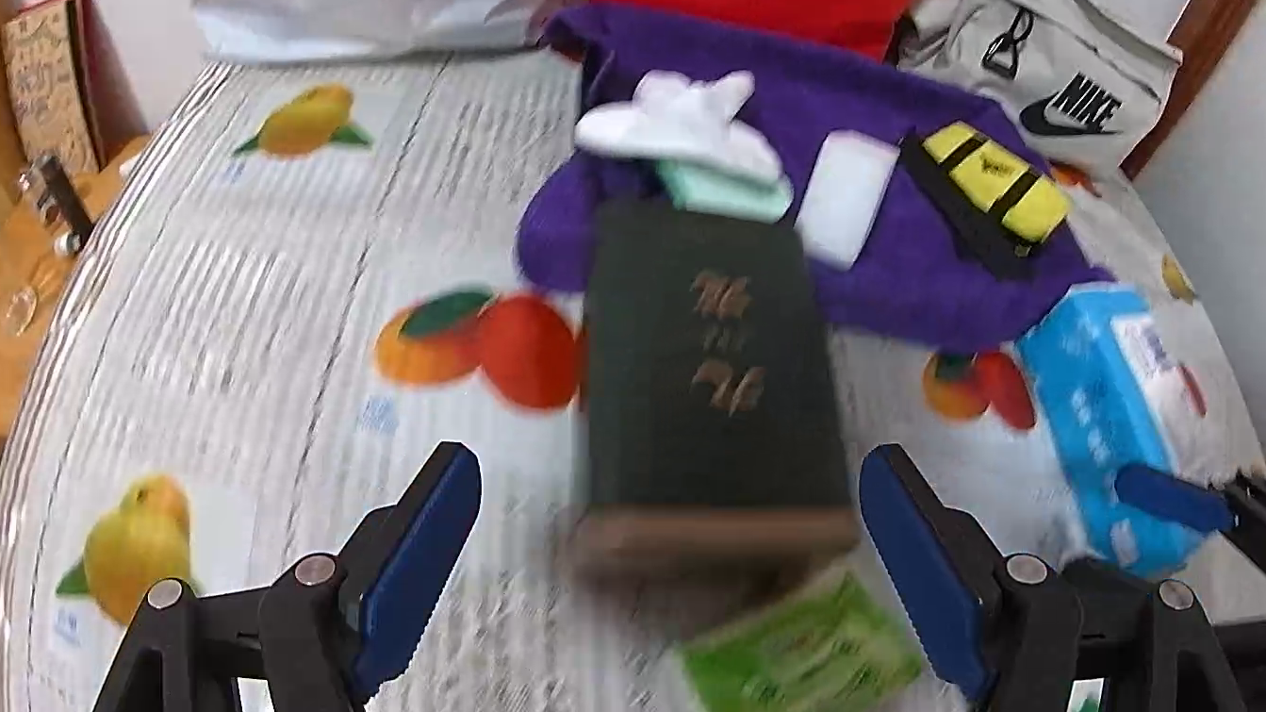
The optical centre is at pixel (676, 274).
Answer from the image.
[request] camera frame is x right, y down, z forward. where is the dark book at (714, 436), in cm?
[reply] (1.2, 3.7, 15.3)
